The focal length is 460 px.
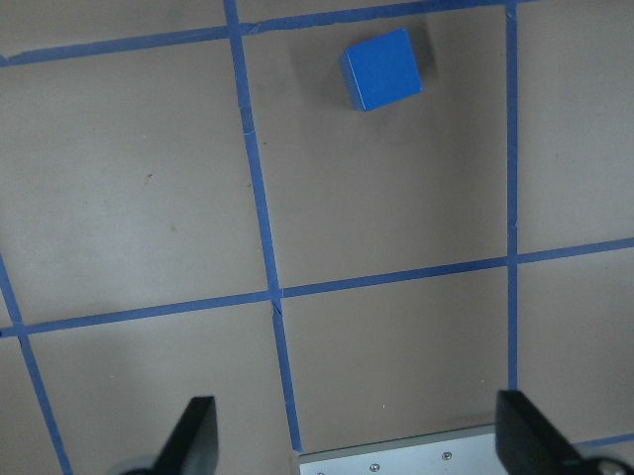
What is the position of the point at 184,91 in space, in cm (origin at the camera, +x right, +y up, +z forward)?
(-11.9, 12.3, 39.3)

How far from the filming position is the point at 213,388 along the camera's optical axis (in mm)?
473

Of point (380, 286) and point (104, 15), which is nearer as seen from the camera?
point (104, 15)

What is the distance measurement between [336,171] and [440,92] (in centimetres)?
11.7

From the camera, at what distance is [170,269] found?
43.5cm

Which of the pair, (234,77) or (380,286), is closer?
(234,77)

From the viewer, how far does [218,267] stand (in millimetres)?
438

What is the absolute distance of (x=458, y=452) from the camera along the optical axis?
1.675ft

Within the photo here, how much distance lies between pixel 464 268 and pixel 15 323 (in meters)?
0.44

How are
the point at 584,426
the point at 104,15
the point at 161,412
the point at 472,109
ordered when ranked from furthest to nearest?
the point at 584,426, the point at 161,412, the point at 472,109, the point at 104,15

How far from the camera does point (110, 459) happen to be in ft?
1.59

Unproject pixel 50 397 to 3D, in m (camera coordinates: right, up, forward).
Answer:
(-0.276, -0.165, 0.461)

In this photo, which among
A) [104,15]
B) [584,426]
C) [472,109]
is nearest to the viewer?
[104,15]

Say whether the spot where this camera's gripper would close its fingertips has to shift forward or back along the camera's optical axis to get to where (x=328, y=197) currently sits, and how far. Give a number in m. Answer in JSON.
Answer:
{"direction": "forward", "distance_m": 0.269}

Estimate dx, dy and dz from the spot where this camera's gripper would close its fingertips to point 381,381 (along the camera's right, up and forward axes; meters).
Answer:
(0.052, -0.096, 0.326)

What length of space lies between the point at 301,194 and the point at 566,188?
25.7 centimetres

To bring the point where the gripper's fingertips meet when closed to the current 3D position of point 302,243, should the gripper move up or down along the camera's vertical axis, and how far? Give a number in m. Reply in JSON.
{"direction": "up", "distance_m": 0.051}

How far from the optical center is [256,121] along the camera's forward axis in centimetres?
40.5

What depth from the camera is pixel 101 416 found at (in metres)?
0.47

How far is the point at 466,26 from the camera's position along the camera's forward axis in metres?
0.40

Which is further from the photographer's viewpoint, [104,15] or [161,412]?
[161,412]

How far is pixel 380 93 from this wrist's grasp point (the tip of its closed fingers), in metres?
0.27

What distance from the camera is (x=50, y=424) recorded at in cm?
46.9

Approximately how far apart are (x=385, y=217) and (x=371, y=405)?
208 millimetres

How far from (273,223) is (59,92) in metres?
0.21

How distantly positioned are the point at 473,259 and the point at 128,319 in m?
0.34

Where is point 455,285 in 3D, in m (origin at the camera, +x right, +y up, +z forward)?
(0.134, -0.052, 0.462)
